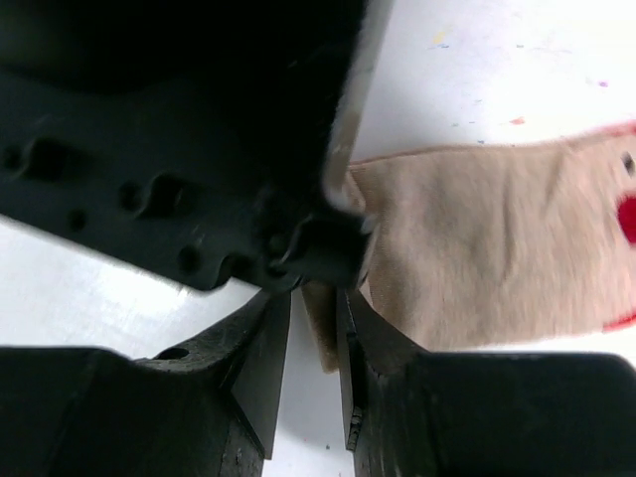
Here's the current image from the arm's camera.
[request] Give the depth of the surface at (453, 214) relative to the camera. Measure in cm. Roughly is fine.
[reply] 15 cm.
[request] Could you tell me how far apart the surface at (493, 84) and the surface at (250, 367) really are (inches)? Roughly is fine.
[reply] 6 in.
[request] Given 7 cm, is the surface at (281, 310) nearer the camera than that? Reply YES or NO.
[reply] NO.
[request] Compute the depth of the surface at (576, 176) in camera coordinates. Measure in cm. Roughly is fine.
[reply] 16 cm.
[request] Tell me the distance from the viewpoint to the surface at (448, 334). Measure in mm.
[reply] 152 mm.
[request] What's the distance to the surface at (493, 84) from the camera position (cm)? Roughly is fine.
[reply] 16 cm.
